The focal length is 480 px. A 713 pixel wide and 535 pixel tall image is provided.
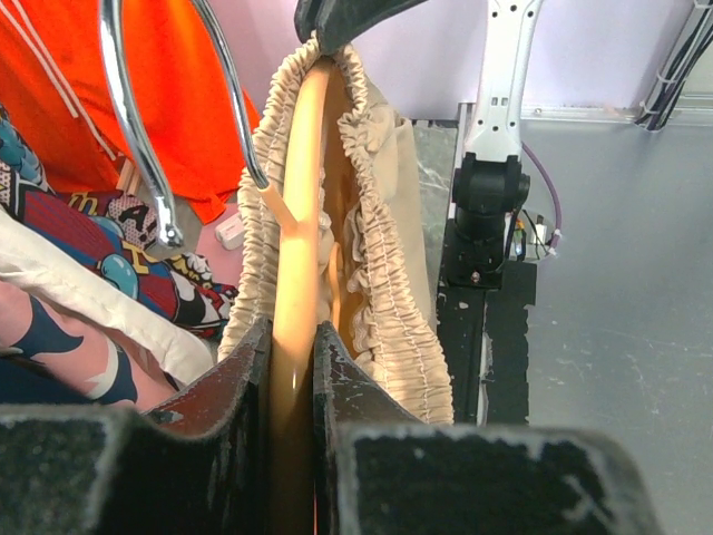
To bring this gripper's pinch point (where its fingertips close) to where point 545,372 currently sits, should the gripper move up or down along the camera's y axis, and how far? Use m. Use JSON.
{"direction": "down", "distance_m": 0.103}

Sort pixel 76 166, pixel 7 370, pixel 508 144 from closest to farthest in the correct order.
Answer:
pixel 7 370 < pixel 508 144 < pixel 76 166

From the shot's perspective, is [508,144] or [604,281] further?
[604,281]

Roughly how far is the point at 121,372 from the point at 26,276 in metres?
0.10

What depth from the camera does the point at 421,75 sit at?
0.84 m

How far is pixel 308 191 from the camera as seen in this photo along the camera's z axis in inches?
5.81

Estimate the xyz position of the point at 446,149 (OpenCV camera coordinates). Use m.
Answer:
(0.148, -0.195, 0.813)

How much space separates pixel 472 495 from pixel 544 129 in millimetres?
876

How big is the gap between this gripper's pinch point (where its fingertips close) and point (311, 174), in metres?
0.05

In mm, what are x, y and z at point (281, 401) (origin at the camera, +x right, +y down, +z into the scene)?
(-16, 29, 102)

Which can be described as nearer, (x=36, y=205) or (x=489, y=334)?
(x=36, y=205)

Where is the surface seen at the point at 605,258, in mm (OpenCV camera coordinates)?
(328, -12, 660)

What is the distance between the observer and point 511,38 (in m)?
0.50

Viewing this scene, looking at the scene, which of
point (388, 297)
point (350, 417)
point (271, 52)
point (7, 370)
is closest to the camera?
point (350, 417)

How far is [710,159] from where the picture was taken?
2.450ft

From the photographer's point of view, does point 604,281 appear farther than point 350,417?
Yes

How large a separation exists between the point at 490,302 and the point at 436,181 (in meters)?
0.24

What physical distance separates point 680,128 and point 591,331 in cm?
41.8

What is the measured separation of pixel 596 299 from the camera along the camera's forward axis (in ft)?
2.05

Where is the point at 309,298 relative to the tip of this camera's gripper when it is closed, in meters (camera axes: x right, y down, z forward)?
(0.005, -0.010, -0.022)

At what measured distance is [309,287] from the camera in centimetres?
12.8

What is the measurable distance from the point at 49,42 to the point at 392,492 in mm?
744

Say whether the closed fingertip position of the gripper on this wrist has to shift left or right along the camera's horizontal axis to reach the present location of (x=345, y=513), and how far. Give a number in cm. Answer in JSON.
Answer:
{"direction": "right", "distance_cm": 1.7}

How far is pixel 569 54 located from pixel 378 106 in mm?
695

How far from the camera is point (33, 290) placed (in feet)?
0.99

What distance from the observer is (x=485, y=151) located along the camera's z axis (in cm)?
56.0

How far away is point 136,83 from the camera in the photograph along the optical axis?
65.0 centimetres
